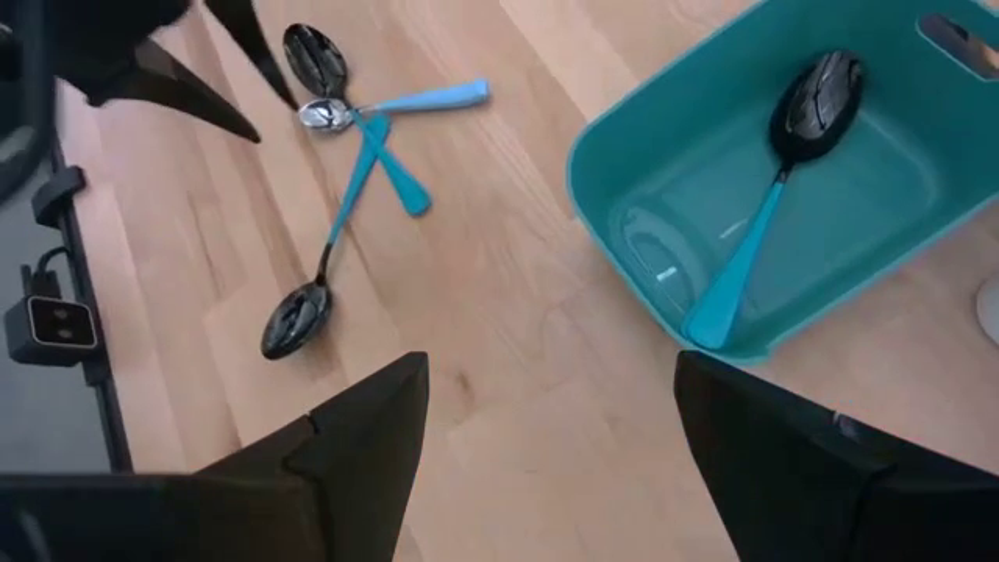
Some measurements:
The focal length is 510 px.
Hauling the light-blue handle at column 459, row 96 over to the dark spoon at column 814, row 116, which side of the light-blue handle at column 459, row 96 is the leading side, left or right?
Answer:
right
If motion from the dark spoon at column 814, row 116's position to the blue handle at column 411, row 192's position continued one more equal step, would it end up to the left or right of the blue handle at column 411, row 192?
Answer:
left
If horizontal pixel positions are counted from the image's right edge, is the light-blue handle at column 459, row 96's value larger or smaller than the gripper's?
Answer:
larger
